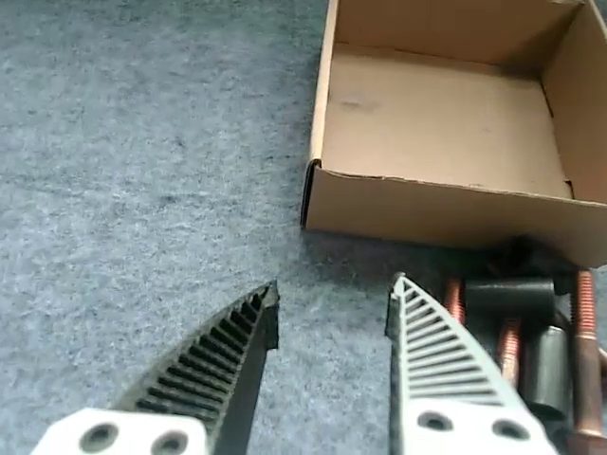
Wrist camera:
The camera sees the empty cardboard box seen at <427, 203> at a depth of eighteen centimetres.
In this photo, of the spot at <560, 33> and the spot at <309, 211>, the more distant one is the spot at <560, 33>.
The spot at <560, 33> and the empty cardboard box seen at <427, 203> sit about eighteen centimetres from each other.
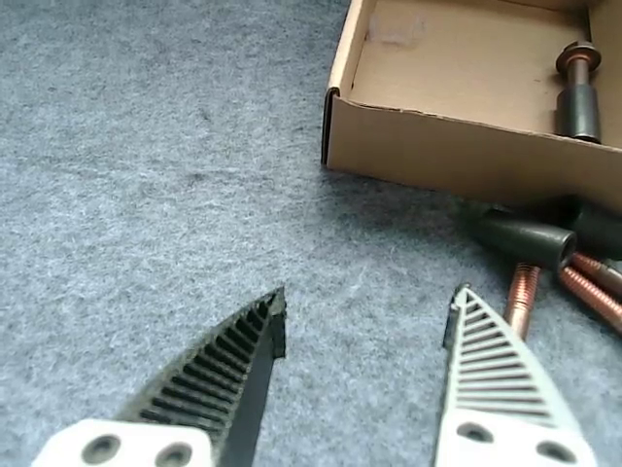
The camera sees the bolt seen at <521, 298> at a depth of eighteen centimetres.
In this photo, of the sleeve seen at <525, 239> and the spot at <149, 34>, the more distant one is the spot at <149, 34>.
The sleeve seen at <525, 239> and the spot at <34, 325> sit about twenty centimetres from each other.
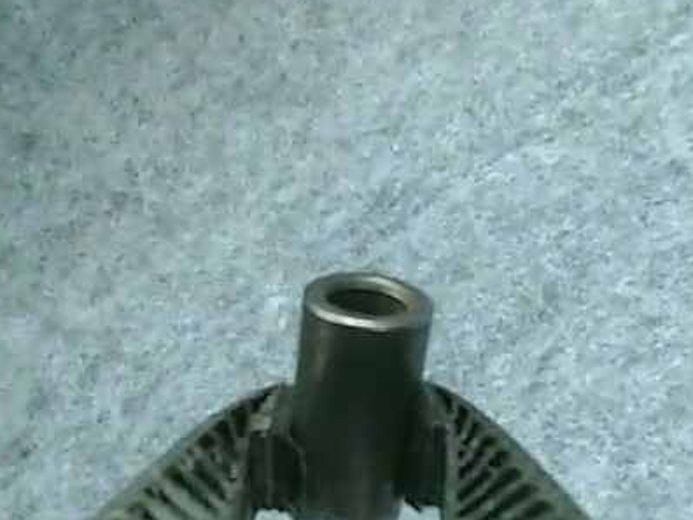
The camera sees the sleeve seen at <361, 380> at a depth of ten centimetres.
In this photo, of the spot at <172, 216> and the spot at <462, 293>, the more distant one is the spot at <172, 216>.
The sleeve seen at <361, 380> and the spot at <27, 156> sit about nineteen centimetres from each other.
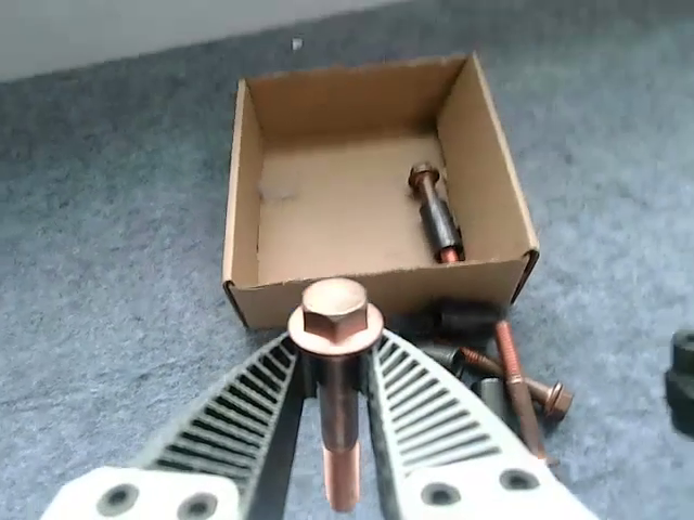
The camera sees the copper bolt seen at <337, 402> at a depth of twelve centimetres.
In this photo, of the spot at <299, 192> and the spot at <489, 479>, the more distant one is the spot at <299, 192>.
The copper bolt seen at <337, 402> and the spot at <510, 275> sit about sixteen centimetres from each other.
